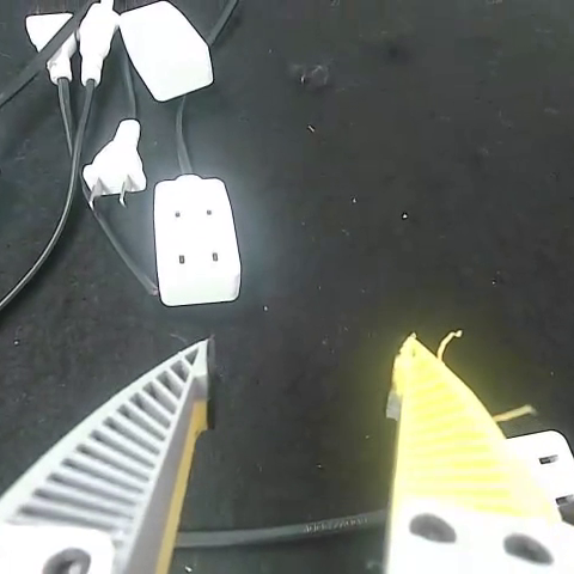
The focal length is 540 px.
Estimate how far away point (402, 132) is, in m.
0.266
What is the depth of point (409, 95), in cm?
28.0
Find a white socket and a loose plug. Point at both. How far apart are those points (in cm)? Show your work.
White socket: pixel (196, 237), depth ≈ 20.0 cm
Loose plug: pixel (116, 173), depth ≈ 22.4 cm
Gap across the image ≈ 4.6 cm
Depth gap = 22.4 - 20.0 = 2.4 cm
Distance = sqrt(gap across the image^2 + depth gap^2) = sqrt(4.6^2 + 2.4^2) = 5.2 cm
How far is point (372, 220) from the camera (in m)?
0.237
